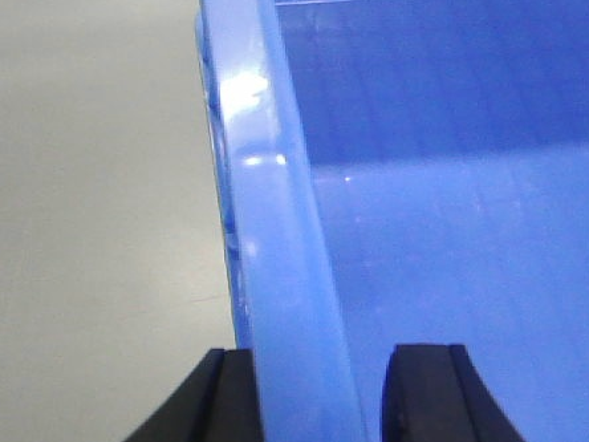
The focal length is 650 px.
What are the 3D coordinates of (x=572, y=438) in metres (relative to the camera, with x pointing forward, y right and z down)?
(0.253, 0.107, 0.084)

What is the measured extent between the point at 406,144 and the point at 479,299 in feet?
0.28

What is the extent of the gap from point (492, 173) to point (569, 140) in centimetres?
4.9

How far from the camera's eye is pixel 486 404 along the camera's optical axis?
0.09 m

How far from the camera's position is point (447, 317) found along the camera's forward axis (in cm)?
27.1

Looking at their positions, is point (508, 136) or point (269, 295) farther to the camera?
point (508, 136)

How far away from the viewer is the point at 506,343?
10.63 inches

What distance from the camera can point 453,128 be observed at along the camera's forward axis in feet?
1.05

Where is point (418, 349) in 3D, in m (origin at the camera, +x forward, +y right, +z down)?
(0.104, 0.020, 0.020)

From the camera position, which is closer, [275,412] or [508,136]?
[275,412]

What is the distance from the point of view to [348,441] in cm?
10.1

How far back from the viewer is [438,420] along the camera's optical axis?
3.49 inches

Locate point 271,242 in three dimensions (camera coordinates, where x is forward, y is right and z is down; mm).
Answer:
(105, -4, 3)

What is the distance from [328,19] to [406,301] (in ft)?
0.60

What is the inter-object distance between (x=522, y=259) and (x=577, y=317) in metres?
0.03

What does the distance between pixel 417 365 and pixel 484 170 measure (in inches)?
9.00

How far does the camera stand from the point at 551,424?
25.6 centimetres

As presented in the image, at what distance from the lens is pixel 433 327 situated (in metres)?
0.28

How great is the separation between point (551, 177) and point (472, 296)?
8.0 centimetres

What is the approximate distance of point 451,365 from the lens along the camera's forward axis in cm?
10.1

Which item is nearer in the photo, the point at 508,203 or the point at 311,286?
the point at 311,286
